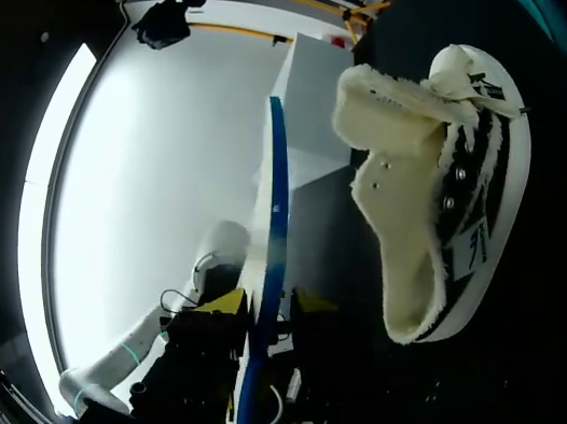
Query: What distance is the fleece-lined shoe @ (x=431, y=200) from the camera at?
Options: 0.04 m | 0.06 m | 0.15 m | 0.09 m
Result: 0.09 m
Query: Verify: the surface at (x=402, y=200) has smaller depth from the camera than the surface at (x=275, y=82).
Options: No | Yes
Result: Yes
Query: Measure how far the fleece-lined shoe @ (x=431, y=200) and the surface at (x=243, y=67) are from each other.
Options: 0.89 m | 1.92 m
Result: 1.92 m
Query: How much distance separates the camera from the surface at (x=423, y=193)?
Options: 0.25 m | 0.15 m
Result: 0.15 m
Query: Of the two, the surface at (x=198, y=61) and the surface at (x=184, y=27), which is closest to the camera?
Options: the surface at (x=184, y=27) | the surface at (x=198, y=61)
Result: the surface at (x=184, y=27)
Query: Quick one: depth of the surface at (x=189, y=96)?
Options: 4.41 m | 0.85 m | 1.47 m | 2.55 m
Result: 1.47 m
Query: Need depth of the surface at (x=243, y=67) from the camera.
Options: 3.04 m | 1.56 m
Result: 1.56 m
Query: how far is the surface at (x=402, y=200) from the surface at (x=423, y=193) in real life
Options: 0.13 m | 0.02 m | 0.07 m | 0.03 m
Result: 0.02 m
